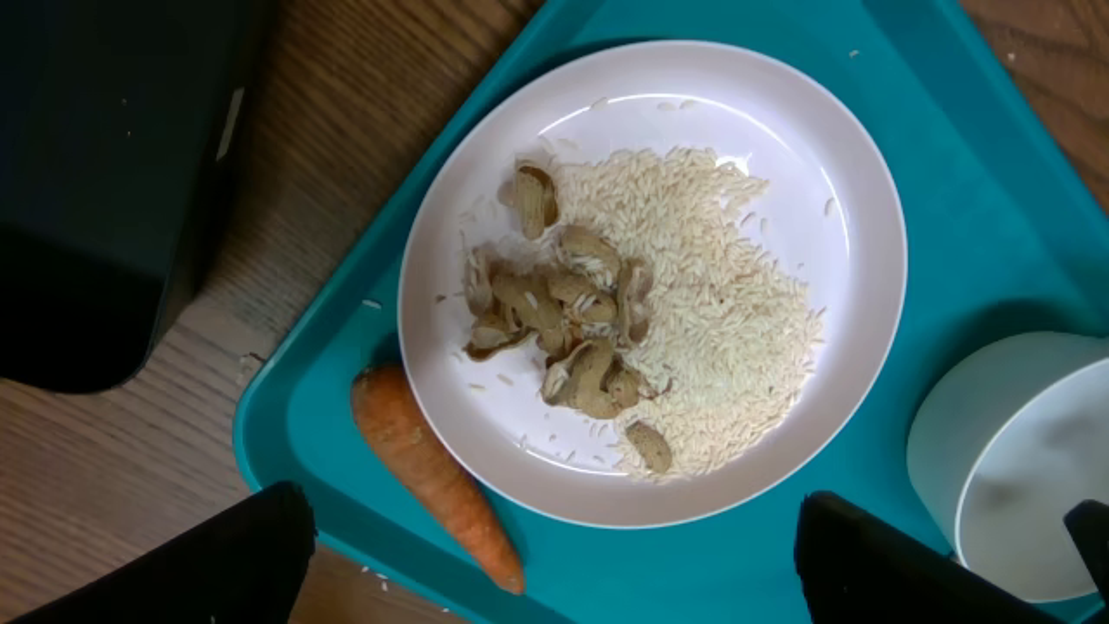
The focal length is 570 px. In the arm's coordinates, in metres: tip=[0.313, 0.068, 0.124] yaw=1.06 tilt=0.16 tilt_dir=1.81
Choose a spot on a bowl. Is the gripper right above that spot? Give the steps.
Bowl: pixel (992, 409)
Going straight down, the gripper lands at: (519, 306)
Error right in the image ≈ 0.177 m
Error up in the image ≈ -0.040 m
Image right, in the arm's axes = (cos(yaw), sin(yaw)) = (cos(1.06), sin(1.06)) = (0.489, 0.872)
Image up, in the arm's axes = (-sin(yaw), cos(yaw)) = (-0.872, 0.489)
Move = error right · image right + error up · image up = 0.177 · (0.489, 0.872) + (-0.040) · (-0.872, 0.489) = (0.121, 0.135) m
New position = tip + move = (0.313, 0.068) + (0.121, 0.135) = (0.434, 0.203) m
Length of the move = √(0.121² + 0.135²) = 0.181 m
Lined up (within 0.02 m)? 0.181 ≥ 0.02, so no
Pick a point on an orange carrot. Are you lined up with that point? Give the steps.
Orange carrot: pixel (399, 434)
Going straight down, the gripper lands at: (519, 306)
Error right in the image ≈ -0.044 m
Error up in the image ≈ -0.046 m
Image right, in the arm's axes = (cos(yaw), sin(yaw)) = (cos(1.06), sin(1.06)) = (0.489, 0.872)
Image up, in the arm's axes = (-sin(yaw), cos(yaw)) = (-0.872, 0.489)
Move = error right · image right + error up · image up = -0.044 · (0.489, 0.872) + (-0.046) · (-0.872, 0.489) = (0.019, -0.061) m
New position = tip + move = (0.313, 0.068) + (0.019, -0.061) = (0.332, 0.007) m
Length of the move = √(0.019² + (-0.061)²) = 0.064 m
Lined up (within 0.02 m)? 0.064 ≥ 0.02, so no
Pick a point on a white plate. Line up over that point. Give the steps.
White plate: pixel (768, 118)
Going straight down, the gripper lands at: (519, 306)
Error right in the image ≈ 0.087 m
Error up in the image ≈ 0.063 m
Image right, in the arm's axes = (cos(yaw), sin(yaw)) = (cos(1.06), sin(1.06)) = (0.489, 0.872)
Image up, in the arm's axes = (-sin(yaw), cos(yaw)) = (-0.872, 0.489)
Move = error right · image right + error up · image up = 0.087 · (0.489, 0.872) + 0.063 · (-0.872, 0.489) = (-0.012, 0.107) m
New position = tip + move = (0.313, 0.068) + (-0.012, 0.107) = (0.301, 0.175) m
Length of the move = √((-0.012)² + 0.107²) = 0.108 m
Lined up already (within 0.02 m)? 0.108 ≥ 0.02, so no
